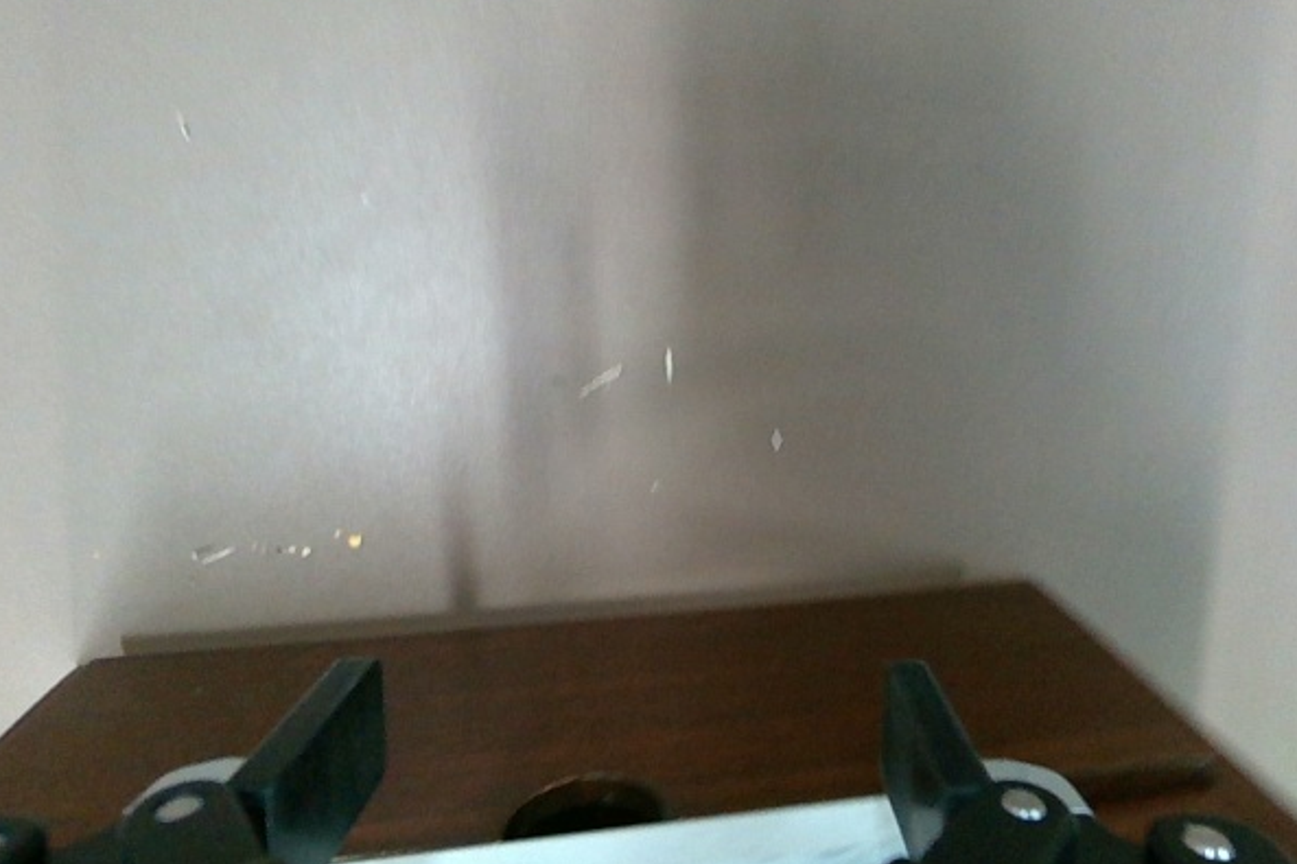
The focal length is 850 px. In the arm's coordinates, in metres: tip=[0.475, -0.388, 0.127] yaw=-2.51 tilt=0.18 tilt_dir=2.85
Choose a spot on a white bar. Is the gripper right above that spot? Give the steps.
White bar: at (700, 847)
Spot straight below the gripper: (614, 453)
Gap right in the picture ≈ 0.011 m
Gap up in the picture ≈ -0.025 m
Picture right, in the arm's axes = (cos(yaw), sin(yaw)) = (cos(-2.51), sin(-2.51)) = (-0.807, -0.590)
Picture up, in the arm's axes = (-sin(yaw), cos(yaw)) = (0.590, -0.807)
Move = gap right × picture right + gap up × picture up = 0.011 × (-0.807, -0.590) + (-0.025) × (0.590, -0.807) = (-0.024, 0.014) m
New position = tip + move = (0.475, -0.388) + (-0.024, 0.014) = (0.451, -0.374) m
Distance to move = √((-0.024)² + 0.014²) = 0.028 m
Lined up (within 0.02 m)? 0.028 ≥ 0.02, so no
